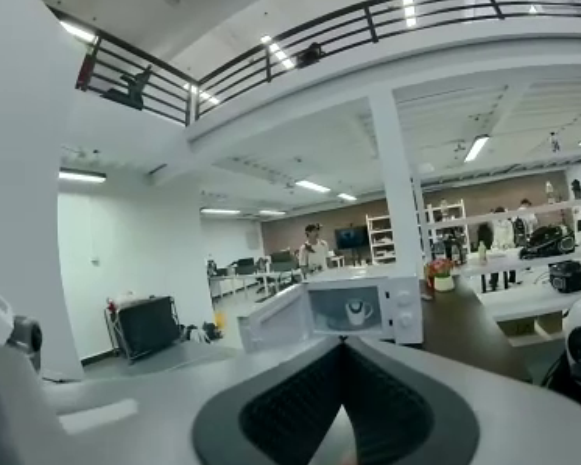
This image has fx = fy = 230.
Operator: Out of the spot at pixel (522, 303) and the spot at pixel (147, 139), which one is the farther away?
Robot: The spot at pixel (147, 139).
Operator: Camera-wise, the spot at pixel (329, 80) or the cup, which is closer?
Robot: The cup.
